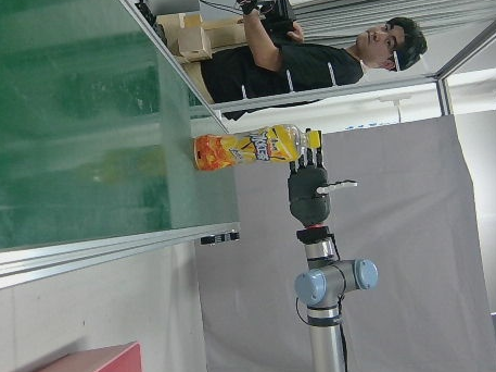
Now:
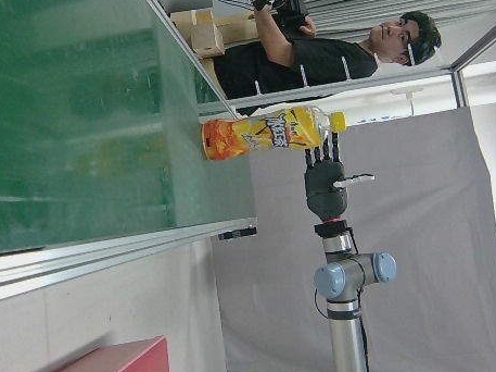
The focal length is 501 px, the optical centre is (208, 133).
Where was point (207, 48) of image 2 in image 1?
[194, 51]
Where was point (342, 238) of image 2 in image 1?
[324, 245]
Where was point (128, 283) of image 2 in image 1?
[104, 287]
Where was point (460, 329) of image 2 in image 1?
[441, 336]
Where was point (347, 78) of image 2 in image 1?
[333, 84]
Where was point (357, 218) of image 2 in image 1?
[340, 224]
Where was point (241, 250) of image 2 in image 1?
[224, 255]
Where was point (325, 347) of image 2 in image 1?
[306, 353]
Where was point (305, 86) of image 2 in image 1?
[291, 91]
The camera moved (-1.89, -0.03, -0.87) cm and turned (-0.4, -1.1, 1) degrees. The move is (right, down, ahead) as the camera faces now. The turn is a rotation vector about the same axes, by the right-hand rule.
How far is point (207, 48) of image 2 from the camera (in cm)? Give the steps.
Same point in image 1: (194, 51)
Lens distortion: small
Without the rotation = (194, 51) rotated by (0.4, 1.1, -1) degrees = (202, 48)
Disparity in x = 202 - 207 = -5 px, too small to triangulate
Depth: about 192.4 cm
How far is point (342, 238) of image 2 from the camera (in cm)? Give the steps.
Same point in image 1: (324, 245)
Lens distortion: small
Without the rotation = (324, 245) rotated by (0.4, 1.1, -1) degrees = (336, 240)
Disparity in x = 336 - 342 = -6 px, too small to triangulate
Depth: about 131.3 cm
